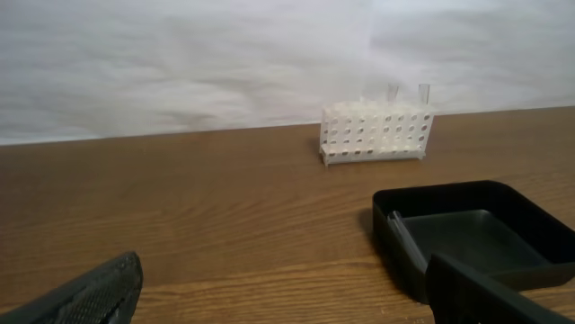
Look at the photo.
The black tray @ (472, 220) lies roughly 0.368 metres from the fingertips.
